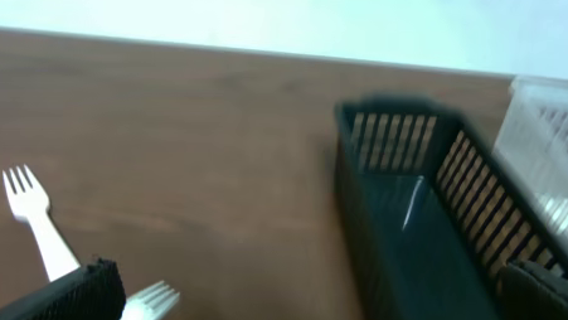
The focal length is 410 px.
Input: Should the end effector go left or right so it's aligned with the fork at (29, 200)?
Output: left
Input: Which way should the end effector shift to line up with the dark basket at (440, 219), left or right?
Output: right
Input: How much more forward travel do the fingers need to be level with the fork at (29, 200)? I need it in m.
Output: 0.204
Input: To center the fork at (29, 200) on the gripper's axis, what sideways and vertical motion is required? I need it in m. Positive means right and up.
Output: [-0.227, -0.120]
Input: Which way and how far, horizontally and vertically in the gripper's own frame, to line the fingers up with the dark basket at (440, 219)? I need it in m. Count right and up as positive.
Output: [0.124, -0.165]
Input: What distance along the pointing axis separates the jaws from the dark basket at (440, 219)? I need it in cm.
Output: 23.9
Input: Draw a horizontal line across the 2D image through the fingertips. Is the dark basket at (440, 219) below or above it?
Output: above
